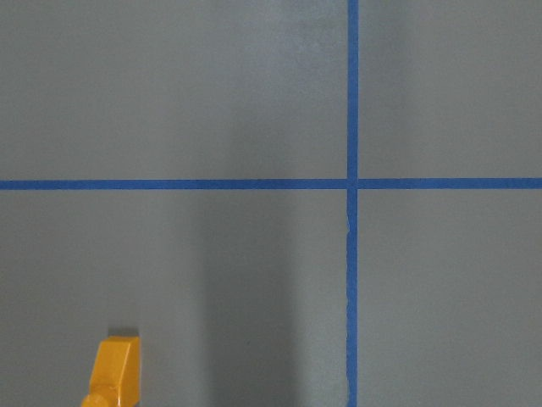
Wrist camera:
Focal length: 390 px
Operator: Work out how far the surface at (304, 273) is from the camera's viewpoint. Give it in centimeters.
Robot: about 37.3 cm
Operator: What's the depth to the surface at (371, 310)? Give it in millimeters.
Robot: about 365 mm
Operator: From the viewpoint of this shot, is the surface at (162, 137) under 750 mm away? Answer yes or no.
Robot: yes
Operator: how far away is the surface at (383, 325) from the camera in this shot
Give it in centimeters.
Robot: about 36.3 cm
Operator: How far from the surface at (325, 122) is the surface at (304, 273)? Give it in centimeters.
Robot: about 14.6 cm
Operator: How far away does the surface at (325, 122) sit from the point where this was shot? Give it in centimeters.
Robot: about 37.5 cm
